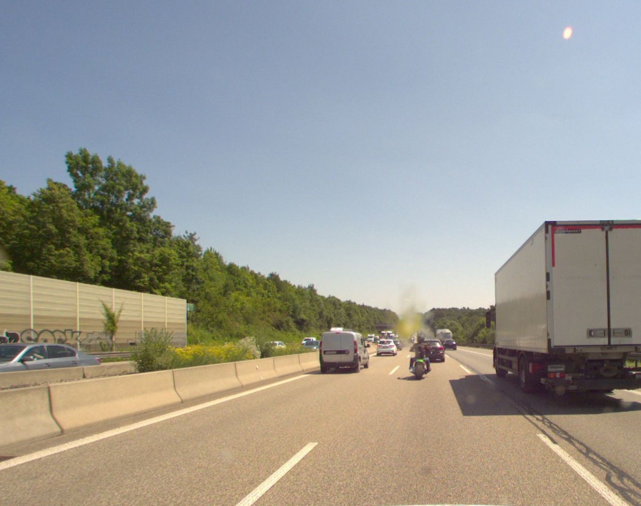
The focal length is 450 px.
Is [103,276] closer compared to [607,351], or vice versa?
[607,351]

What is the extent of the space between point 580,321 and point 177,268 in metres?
52.3

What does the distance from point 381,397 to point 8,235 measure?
39.2 meters

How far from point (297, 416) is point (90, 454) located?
3.38m

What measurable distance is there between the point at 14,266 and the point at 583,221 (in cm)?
4364

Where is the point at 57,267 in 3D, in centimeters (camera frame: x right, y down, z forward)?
(-1934, 163, 4074)

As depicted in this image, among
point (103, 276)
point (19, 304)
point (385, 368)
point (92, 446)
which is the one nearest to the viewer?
point (92, 446)

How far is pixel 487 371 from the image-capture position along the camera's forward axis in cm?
1802

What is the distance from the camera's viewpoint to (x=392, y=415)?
327 inches

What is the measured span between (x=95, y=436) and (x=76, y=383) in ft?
8.98

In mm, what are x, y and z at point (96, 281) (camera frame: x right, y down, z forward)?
(-20949, 3329, 50781)

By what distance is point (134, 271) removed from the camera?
50.6 metres

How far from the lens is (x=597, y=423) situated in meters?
6.48

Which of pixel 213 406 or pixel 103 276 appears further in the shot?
pixel 103 276

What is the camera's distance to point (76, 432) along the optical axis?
27.5 feet

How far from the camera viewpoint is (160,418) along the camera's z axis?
376 inches

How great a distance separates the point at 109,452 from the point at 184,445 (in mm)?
922

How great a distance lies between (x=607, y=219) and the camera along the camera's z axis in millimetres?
8082

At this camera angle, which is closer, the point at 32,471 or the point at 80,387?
the point at 32,471

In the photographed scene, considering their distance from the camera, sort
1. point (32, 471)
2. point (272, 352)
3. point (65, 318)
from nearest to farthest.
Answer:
point (32, 471) < point (272, 352) < point (65, 318)

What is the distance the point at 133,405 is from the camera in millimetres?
10075

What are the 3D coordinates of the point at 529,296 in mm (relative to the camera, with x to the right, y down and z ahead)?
(5059, 952, 10014)

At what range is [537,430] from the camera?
6.17m
